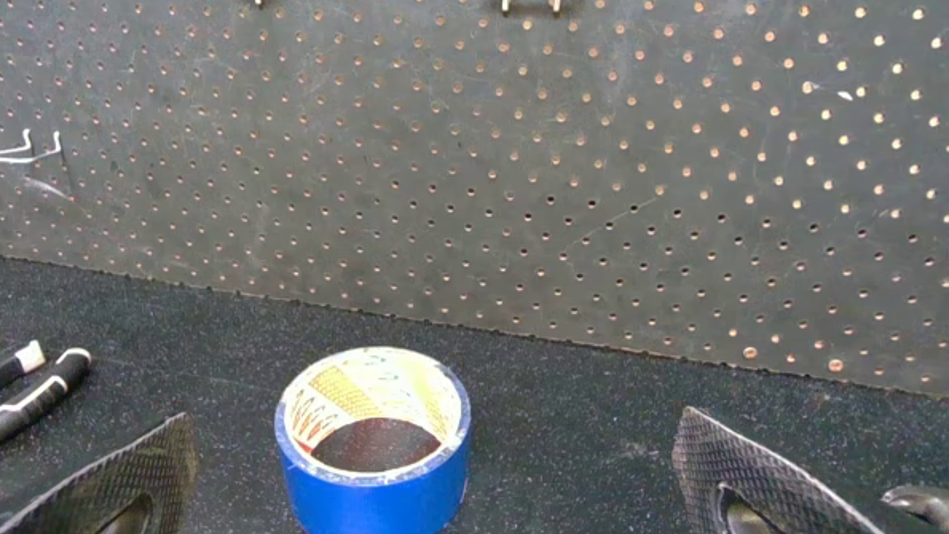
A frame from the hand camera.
The pegboard at (635, 172) stays put; if you carried the tape roll there, would you move it right or left across the image? right
In the image, to move the pegboard at (635, 172) to the tape roll, is the direction down or up? down
Along the gripper's pointing axis, does a displacement of 4 inches bring the fingertips beyond the plane level with the pegboard at (635, 172)? no
